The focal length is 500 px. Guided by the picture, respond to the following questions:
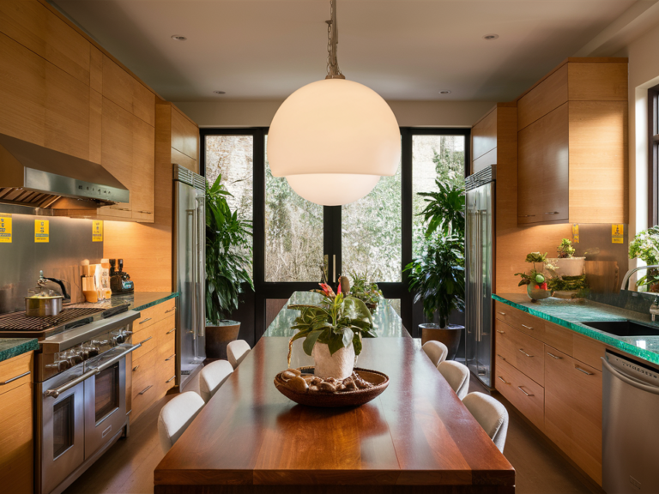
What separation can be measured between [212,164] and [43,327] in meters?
3.69

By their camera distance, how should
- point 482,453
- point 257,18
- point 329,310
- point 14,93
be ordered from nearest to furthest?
point 482,453, point 329,310, point 14,93, point 257,18

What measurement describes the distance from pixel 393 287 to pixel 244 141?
8.14ft

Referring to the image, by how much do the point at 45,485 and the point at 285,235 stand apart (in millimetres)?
3850

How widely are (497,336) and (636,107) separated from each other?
217 cm

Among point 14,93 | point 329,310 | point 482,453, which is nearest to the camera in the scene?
point 482,453

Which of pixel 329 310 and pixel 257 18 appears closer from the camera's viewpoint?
pixel 329 310

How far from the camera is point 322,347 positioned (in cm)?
181

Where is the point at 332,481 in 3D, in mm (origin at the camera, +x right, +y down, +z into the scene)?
(7, 580, 1239)

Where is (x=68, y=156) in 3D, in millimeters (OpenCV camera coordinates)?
(-1627, -564, 3130)

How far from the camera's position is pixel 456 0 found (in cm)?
333

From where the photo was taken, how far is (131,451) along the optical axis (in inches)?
130

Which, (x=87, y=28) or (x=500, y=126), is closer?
(x=87, y=28)

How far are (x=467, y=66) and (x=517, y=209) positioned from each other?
1.40 meters

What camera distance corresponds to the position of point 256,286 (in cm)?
595

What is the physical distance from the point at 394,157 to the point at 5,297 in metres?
2.66

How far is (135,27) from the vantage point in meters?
3.82

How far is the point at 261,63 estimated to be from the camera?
4.54m

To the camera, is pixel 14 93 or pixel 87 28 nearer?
pixel 14 93

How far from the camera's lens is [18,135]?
2.67m

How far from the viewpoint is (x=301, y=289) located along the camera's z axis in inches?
234

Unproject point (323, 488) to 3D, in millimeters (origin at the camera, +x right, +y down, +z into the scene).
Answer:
(-17, 629, 1306)

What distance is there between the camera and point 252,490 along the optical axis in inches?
51.1
